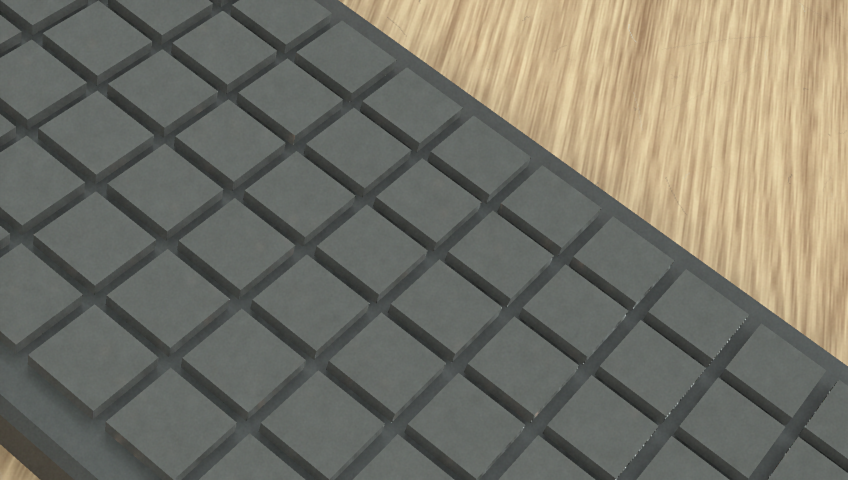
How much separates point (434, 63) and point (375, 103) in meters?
0.04

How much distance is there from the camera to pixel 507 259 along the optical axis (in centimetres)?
29.2

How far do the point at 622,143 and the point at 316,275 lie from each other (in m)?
0.10

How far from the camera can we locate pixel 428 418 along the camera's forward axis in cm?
26.4

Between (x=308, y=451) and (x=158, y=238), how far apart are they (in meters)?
0.06

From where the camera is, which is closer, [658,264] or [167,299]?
[167,299]

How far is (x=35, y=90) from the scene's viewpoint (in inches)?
11.45

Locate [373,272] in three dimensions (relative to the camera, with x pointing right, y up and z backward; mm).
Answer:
(-10, -6, -282)

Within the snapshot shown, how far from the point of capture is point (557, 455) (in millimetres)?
265

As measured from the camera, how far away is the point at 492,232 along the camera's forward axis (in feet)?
0.97

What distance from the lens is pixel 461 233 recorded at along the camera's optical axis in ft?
0.97

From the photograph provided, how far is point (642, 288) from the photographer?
0.29 m

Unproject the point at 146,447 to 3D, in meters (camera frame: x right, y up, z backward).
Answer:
(-0.048, -0.036, -0.247)

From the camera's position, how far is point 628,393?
27.9cm

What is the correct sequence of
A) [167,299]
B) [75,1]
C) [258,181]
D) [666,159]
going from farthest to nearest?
[666,159], [75,1], [258,181], [167,299]

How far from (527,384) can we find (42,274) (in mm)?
93

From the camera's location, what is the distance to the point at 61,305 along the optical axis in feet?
0.85

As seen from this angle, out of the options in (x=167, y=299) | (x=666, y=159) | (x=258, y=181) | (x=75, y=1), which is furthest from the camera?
(x=666, y=159)

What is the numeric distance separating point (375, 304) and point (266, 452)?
42 mm

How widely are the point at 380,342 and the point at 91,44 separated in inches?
3.61

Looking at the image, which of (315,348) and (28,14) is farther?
(28,14)

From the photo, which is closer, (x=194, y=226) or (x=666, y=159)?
(x=194, y=226)

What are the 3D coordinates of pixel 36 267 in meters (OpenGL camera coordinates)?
(-0.071, -0.005, -0.264)
